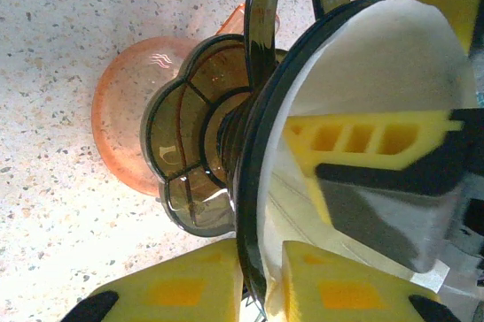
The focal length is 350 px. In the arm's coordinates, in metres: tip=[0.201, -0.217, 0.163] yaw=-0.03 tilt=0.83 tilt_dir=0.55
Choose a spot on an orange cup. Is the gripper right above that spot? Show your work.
Orange cup: at (120, 123)
Spot straight below the gripper: (261, 257)
Gap right in the image: about 0.017 m, after correcting for the viewing angle (in raw pixels, the point is left of the landing spot)
Gap up in the image: about 0.033 m
Image right, in the arm's axes = (cos(yaw), sin(yaw)) = (cos(-0.03), sin(-0.03)) = (1.000, -0.030)
Image up, in the arm's axes = (-sin(yaw), cos(yaw)) = (0.030, 1.000)
Move = gap right * image right + gap up * image up = 0.017 * (1.000, -0.030) + 0.033 * (0.030, 1.000) = (0.018, 0.032) m
New position = tip + move = (0.201, -0.217) + (0.018, 0.032) = (0.219, -0.185) m
Length of the move = sqrt(0.018^2 + 0.032^2) = 0.037 m
Lined up (within 0.02 m)? 0.037 >= 0.02, so no
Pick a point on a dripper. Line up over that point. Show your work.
Dripper: at (196, 149)
Spot straight below the gripper: (261, 257)
Gap right in the image: about 0.018 m, after correcting for the viewing angle (in raw pixels, the point is left of the landing spot)
Gap up in the image: about 0.023 m
Image right, in the arm's axes = (cos(yaw), sin(yaw)) = (cos(-0.03), sin(-0.03)) = (1.000, -0.030)
Image up, in the arm's axes = (-sin(yaw), cos(yaw)) = (0.030, 1.000)
Move = gap right * image right + gap up * image up = 0.018 * (1.000, -0.030) + 0.023 * (0.030, 1.000) = (0.019, 0.022) m
New position = tip + move = (0.201, -0.217) + (0.019, 0.022) = (0.220, -0.195) m
Length of the move = sqrt(0.019^2 + 0.022^2) = 0.029 m
Already lined up (within 0.02 m)? 0.029 >= 0.02, so no
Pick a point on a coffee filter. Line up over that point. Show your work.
Coffee filter: at (381, 62)
Spot straight below the gripper: (261, 257)
Gap right in the image: about 0.045 m
Gap up in the image: about 0.055 m
Image right, in the arm's axes = (cos(yaw), sin(yaw)) = (cos(-0.03), sin(-0.03)) = (1.000, -0.030)
Image up, in the arm's axes = (-sin(yaw), cos(yaw)) = (0.030, 1.000)
Move = gap right * image right + gap up * image up = 0.045 * (1.000, -0.030) + 0.055 * (0.030, 1.000) = (0.047, 0.054) m
New position = tip + move = (0.201, -0.217) + (0.047, 0.054) = (0.248, -0.163) m
Length of the move = sqrt(0.047^2 + 0.054^2) = 0.072 m
Already lined up (within 0.02 m)? 0.072 >= 0.02, so no
